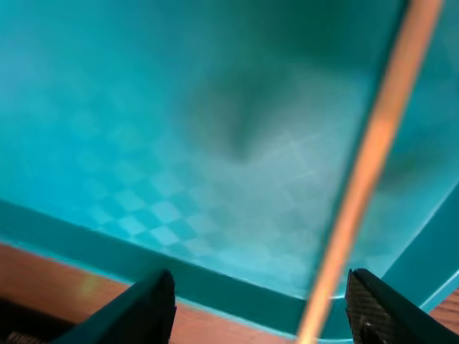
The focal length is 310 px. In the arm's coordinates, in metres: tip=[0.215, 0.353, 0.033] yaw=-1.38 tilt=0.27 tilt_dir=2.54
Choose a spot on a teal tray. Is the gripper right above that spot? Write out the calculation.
Teal tray: pixel (162, 118)
Spot straight below the gripper: (278, 205)
Error right in the picture ≈ -0.043 m
Error up in the picture ≈ 0.034 m
Picture right, in the arm's axes = (cos(yaw), sin(yaw)) = (cos(-1.38), sin(-1.38)) = (0.190, -0.982)
Picture up, in the arm's axes = (-sin(yaw), cos(yaw)) = (0.982, 0.190)
Move = error right × picture right + error up × picture up = -0.043 × (0.190, -0.982) + 0.034 × (0.982, 0.190) = (0.025, 0.049) m
Target = tip + move = (0.215, 0.353) + (0.025, 0.049) = (0.240, 0.402) m
Length of the move = √(0.025² + 0.049²) = 0.055 m
Lined up (within 0.02 m)? 0.055 ≥ 0.02, so no
